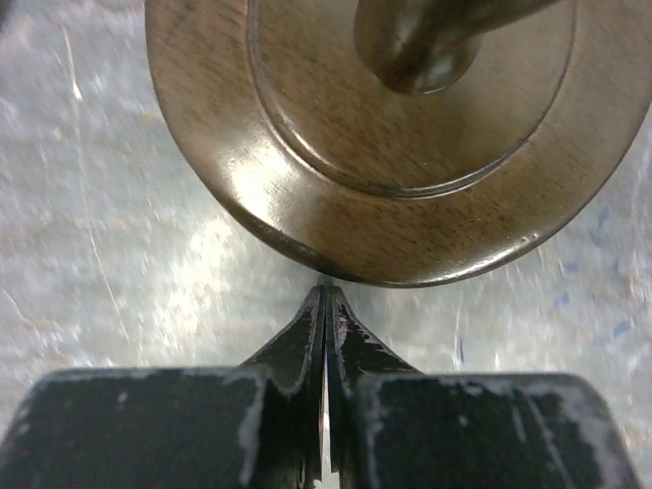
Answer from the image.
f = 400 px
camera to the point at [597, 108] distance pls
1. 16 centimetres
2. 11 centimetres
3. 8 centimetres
2
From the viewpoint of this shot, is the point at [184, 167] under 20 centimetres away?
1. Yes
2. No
1
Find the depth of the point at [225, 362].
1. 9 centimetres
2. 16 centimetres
2
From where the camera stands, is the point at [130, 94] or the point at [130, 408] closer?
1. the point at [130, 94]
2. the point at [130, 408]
2
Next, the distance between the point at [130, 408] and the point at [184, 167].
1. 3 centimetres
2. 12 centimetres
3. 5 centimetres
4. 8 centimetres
2
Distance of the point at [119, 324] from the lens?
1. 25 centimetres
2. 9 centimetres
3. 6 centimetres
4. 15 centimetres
4
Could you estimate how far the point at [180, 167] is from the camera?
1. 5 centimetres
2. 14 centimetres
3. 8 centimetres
2
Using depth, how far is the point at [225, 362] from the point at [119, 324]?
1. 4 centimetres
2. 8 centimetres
1
